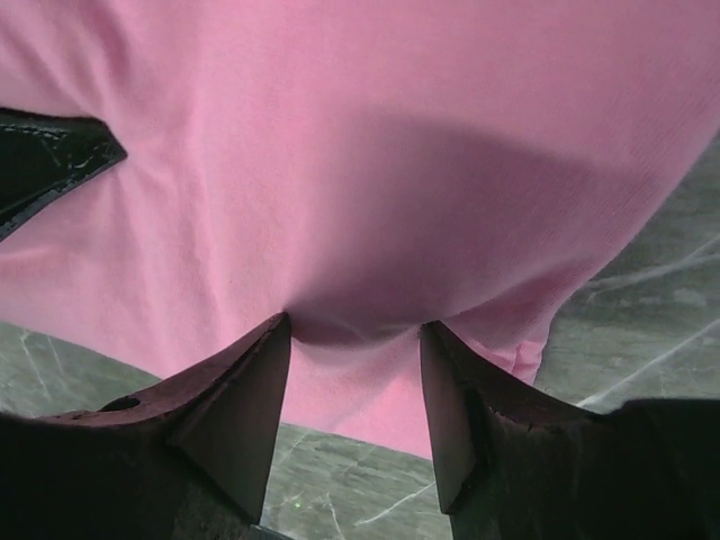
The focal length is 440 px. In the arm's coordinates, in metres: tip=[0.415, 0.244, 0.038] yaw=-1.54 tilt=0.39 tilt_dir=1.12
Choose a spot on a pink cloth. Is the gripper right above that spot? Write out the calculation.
Pink cloth: at (374, 169)
Spot straight below the gripper: (353, 322)
Offset right in the picture ≈ 0.005 m
Offset up in the picture ≈ 0.055 m
Picture right, in the arm's axes = (cos(yaw), sin(yaw)) = (cos(-1.54), sin(-1.54)) = (0.031, -1.000)
Picture up, in the arm's axes = (-sin(yaw), cos(yaw)) = (1.000, 0.031)
Move = offset right * picture right + offset up * picture up = 0.005 * (0.031, -1.000) + 0.055 * (1.000, 0.031) = (0.055, -0.003) m
Goal = tip + move = (0.415, 0.244) + (0.055, -0.003) = (0.470, 0.241) m
Length of the move = sqrt(0.055^2 + (-0.003)^2) = 0.055 m
Lined up (within 0.02 m)? 0.055 >= 0.02, so no
